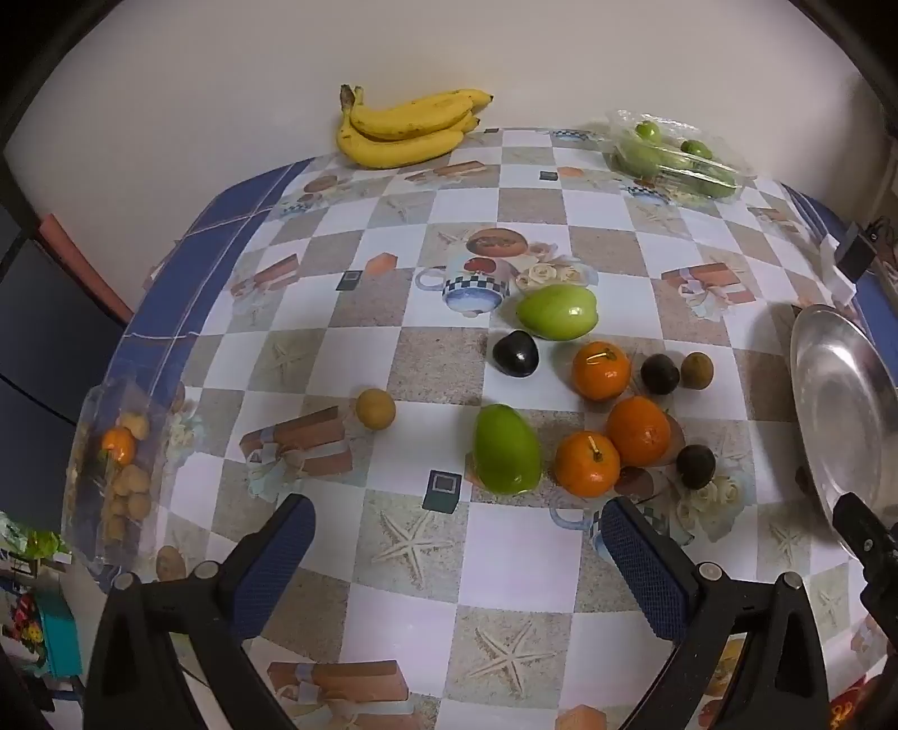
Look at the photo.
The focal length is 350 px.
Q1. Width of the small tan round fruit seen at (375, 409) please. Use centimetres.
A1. 2.5 centimetres

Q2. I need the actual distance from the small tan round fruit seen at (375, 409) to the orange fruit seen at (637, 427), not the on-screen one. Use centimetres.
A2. 15.0 centimetres

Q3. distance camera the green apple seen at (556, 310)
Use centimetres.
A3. 20.3 centimetres

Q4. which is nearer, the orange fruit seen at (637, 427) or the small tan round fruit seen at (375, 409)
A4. the orange fruit

